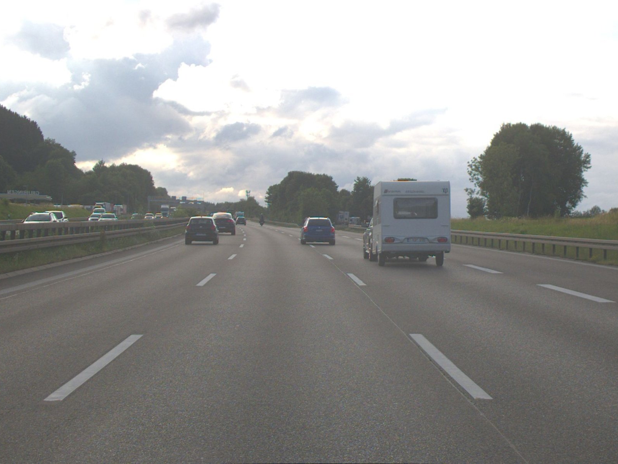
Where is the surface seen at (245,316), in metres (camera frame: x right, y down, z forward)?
(-0.92, 1.22, 19.30)

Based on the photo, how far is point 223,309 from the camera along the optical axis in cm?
2092

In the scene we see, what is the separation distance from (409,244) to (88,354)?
76.7 feet

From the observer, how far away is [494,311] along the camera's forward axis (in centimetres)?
2048

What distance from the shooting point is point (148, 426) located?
960 cm

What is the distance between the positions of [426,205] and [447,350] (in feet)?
74.2

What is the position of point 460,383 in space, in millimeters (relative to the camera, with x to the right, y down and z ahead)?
(1354, 1349, 11844)

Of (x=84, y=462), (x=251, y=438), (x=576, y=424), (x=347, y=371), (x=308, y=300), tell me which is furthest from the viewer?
(x=308, y=300)

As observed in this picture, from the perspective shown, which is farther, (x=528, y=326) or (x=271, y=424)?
(x=528, y=326)

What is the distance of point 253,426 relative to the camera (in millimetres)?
9443

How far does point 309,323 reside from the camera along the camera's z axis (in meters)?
18.3

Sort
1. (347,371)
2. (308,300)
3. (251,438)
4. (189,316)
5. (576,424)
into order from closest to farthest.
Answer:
(251,438) → (576,424) → (347,371) → (189,316) → (308,300)

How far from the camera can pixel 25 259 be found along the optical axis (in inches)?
1337

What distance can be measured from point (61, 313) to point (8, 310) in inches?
38.7

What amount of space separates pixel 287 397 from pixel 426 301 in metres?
12.1

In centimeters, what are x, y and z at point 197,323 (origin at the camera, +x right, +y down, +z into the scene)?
(-154, 125, 1828)

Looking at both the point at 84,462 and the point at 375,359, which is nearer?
the point at 84,462

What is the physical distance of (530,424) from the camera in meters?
9.67

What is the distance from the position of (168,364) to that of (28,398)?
2.58 m

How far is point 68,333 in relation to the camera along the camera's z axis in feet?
55.2

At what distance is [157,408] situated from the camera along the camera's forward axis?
34.0 feet

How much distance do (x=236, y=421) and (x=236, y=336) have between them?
6584 mm

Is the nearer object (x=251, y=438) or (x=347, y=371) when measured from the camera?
(x=251, y=438)
